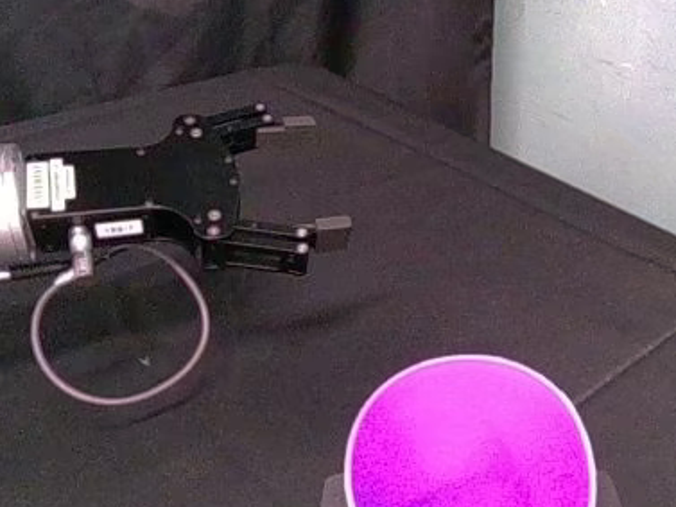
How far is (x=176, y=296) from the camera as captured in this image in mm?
467

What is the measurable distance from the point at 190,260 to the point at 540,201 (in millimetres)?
269

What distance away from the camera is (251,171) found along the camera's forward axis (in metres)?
0.617

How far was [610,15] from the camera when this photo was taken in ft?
2.586

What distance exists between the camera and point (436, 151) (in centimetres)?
63.6

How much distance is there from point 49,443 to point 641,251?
0.388 m

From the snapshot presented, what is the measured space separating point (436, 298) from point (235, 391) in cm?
14.0

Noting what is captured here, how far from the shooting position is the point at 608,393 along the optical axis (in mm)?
368

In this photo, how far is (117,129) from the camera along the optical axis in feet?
2.334

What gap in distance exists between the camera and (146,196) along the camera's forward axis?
0.352m

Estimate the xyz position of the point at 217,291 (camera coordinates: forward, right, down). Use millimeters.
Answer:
(472, -77, 25)

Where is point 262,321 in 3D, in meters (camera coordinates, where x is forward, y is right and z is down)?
(0.441, -0.045, 0.042)

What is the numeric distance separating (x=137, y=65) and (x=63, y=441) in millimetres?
507

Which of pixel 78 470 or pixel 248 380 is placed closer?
pixel 78 470

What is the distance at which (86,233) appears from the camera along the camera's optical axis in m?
0.344

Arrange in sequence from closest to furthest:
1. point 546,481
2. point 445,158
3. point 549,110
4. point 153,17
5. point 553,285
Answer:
point 546,481, point 553,285, point 445,158, point 153,17, point 549,110

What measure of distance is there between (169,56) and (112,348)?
1.478 feet

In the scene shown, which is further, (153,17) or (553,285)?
(153,17)

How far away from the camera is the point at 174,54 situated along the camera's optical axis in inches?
31.01

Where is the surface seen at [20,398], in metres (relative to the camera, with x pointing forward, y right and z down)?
(0.398, -0.169, 0.079)

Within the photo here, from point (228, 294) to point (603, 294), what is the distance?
0.243 m

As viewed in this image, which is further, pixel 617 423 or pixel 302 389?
pixel 302 389

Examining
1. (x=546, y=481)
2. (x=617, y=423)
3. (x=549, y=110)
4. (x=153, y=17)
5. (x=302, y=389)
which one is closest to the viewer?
(x=546, y=481)
